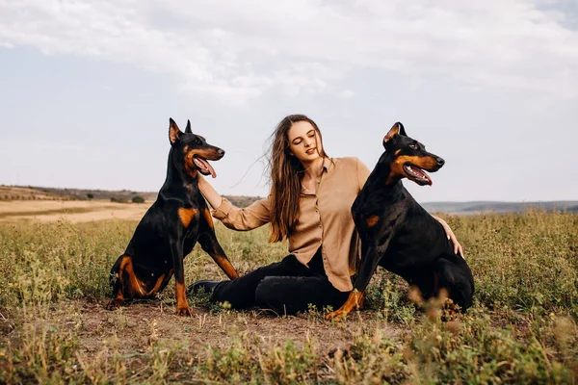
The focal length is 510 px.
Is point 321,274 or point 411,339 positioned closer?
point 411,339

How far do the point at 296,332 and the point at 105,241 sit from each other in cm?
483

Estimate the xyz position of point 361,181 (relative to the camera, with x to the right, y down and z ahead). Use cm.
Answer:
(65, -10, 455)

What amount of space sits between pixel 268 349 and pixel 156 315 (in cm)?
194

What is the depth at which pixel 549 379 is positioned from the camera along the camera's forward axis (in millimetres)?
2223

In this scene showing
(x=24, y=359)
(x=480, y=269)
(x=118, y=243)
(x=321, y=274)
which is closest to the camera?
(x=24, y=359)

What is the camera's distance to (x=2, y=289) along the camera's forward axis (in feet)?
15.5

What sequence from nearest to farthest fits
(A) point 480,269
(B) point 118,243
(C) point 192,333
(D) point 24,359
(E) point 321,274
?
(D) point 24,359 < (C) point 192,333 < (E) point 321,274 < (A) point 480,269 < (B) point 118,243

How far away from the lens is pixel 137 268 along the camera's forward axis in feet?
15.5

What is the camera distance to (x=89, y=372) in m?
2.60

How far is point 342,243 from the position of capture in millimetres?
4395

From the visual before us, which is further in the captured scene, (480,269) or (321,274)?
(480,269)

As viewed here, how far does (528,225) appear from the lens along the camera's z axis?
8445mm

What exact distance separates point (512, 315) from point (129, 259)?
333 centimetres

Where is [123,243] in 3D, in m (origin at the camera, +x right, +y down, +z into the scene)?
(-2.46, 0.77, 7.61)

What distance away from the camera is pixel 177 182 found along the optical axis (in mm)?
4570

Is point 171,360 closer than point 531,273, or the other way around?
point 171,360

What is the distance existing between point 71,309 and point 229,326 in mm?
1107

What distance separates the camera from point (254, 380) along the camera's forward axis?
98.7 inches

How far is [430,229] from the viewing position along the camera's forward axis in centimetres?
427

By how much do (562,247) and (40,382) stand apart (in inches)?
231

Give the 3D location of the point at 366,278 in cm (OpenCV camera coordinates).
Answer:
(61, 67, 399)

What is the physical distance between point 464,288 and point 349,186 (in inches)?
50.1
